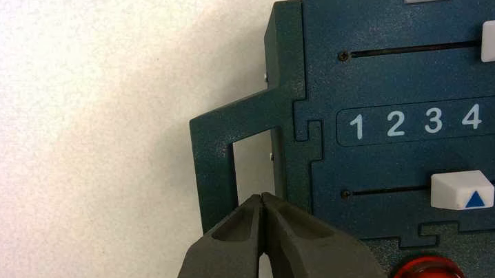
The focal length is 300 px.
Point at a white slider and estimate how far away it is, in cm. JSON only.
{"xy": [464, 190], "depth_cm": 11.1}
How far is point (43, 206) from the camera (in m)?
0.213
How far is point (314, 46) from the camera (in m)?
0.111
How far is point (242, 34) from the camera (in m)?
0.185
